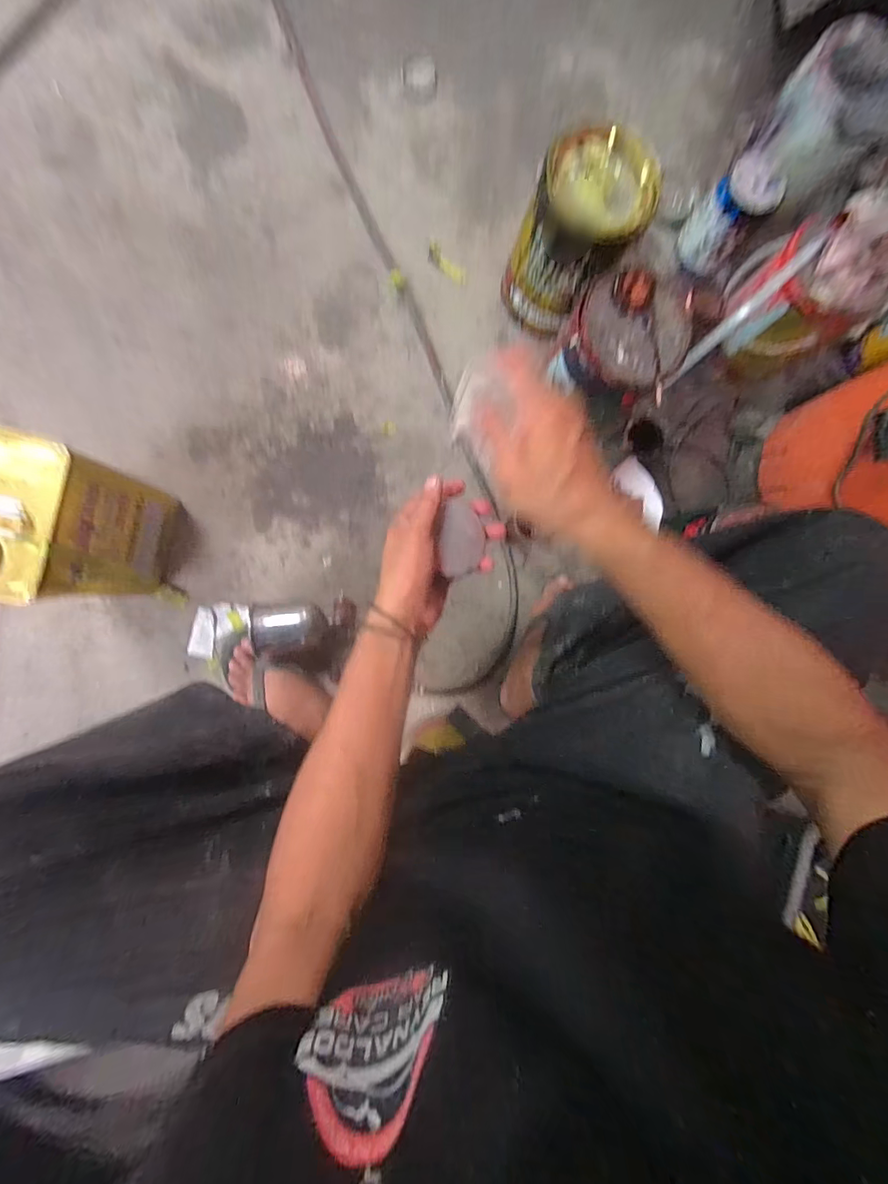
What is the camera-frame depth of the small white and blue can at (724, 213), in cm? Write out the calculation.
Opposite edges: (772, 163), (681, 269)
True span parallel to the image plane ~ 24.7 cm
Apparent span = sqrt((772 - 681)**2 + (269 - 163)**2) = 140 px
Focal length ~ 420 px
Distance from the camera = focal length * true span / apparent span = 420 * 24.7 / 140 = 74.1 cm
